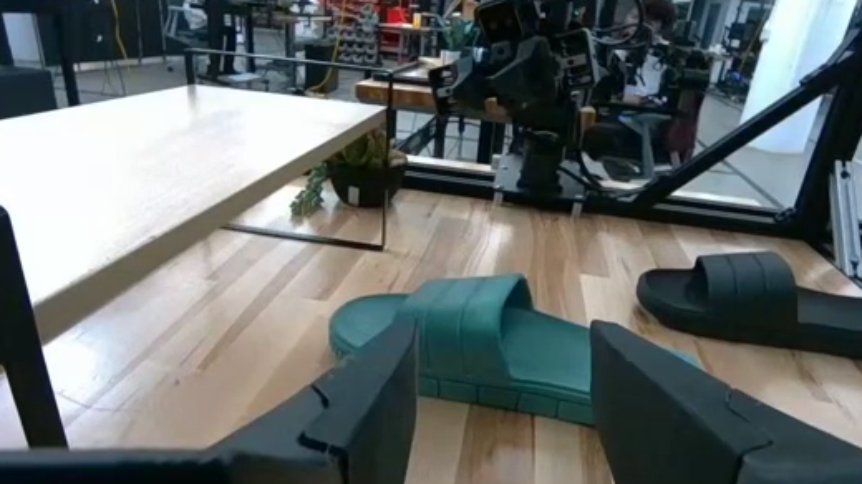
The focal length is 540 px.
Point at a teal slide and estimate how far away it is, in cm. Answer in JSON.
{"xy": [504, 357], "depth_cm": 35.2}
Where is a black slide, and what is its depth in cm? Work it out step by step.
Position in the image: (736, 300)
Edge pixels: (778, 345), (789, 268)
Apparent size = sqrt((789 - 778)^2 + (345 - 268)^2) = 78 px
True size: about 6.8 cm
Depth = focal length * true size / apparent size = 540 * 6.8 / 78 = 47.1 cm
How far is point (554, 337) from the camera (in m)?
0.397
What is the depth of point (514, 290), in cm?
41.0
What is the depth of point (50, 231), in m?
0.202
